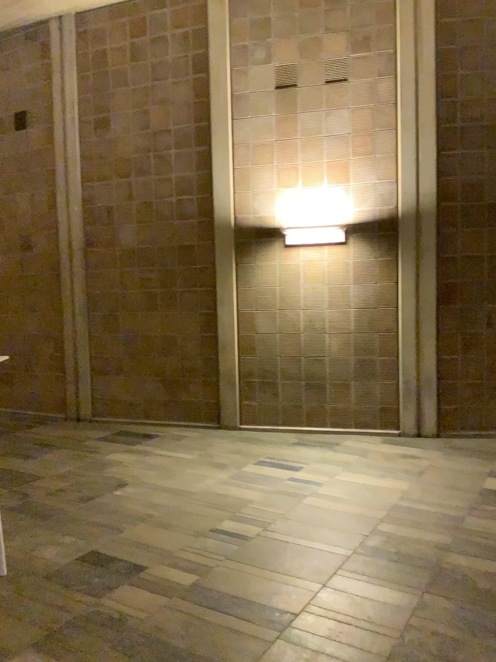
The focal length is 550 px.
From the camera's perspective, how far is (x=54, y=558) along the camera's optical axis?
10.1 ft

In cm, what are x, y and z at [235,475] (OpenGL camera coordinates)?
(-10, -123, -445)

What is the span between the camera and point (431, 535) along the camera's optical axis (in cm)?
328

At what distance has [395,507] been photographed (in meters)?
3.72

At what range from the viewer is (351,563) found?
296 cm

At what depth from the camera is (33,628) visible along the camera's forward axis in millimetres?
2447

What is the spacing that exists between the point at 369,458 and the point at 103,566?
2.56 metres

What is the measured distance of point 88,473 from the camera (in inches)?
178

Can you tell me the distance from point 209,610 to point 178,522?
1027 mm

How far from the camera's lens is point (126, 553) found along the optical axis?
3139 mm

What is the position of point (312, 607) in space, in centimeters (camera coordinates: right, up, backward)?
(30, -132, -255)

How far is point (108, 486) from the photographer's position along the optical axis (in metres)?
4.22

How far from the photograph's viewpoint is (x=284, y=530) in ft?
11.2

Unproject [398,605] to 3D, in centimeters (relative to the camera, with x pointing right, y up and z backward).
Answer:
(70, -131, -256)
